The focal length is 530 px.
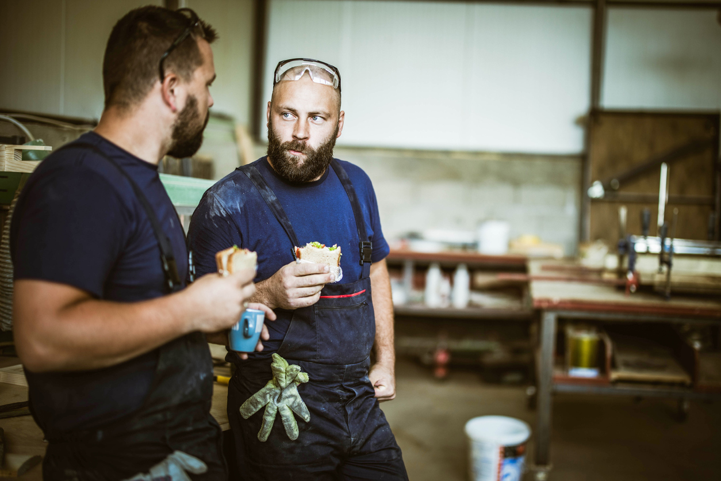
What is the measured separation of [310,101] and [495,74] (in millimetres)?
4614

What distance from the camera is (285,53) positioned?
6137 mm

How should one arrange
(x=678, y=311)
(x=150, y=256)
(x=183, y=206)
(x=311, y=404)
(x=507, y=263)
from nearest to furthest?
(x=150, y=256), (x=311, y=404), (x=183, y=206), (x=678, y=311), (x=507, y=263)

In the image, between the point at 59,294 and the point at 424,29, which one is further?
the point at 424,29

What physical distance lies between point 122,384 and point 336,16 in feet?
18.4

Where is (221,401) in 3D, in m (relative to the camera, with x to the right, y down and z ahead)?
(-0.55, 0.63, 2.10)

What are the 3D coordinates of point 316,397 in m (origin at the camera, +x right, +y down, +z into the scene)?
(-0.14, 0.51, 1.72)

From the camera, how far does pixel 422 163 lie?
238 inches

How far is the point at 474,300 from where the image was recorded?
542cm

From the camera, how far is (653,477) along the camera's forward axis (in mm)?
3443

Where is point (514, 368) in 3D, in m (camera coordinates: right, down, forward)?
(1.57, 1.31, 5.41)

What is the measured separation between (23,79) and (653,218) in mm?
5692

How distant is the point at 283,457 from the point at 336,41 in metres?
5.23

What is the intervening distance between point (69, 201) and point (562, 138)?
567cm

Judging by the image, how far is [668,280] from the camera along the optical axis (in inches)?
126

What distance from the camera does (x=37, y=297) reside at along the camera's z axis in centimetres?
98

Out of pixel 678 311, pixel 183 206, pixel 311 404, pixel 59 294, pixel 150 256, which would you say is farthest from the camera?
pixel 678 311

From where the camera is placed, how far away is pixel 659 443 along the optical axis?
4000 millimetres

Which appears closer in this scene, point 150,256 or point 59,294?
point 59,294

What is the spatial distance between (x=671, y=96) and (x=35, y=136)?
5.99 metres

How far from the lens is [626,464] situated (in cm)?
364

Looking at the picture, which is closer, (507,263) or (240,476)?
(240,476)

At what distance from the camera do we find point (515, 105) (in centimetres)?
589
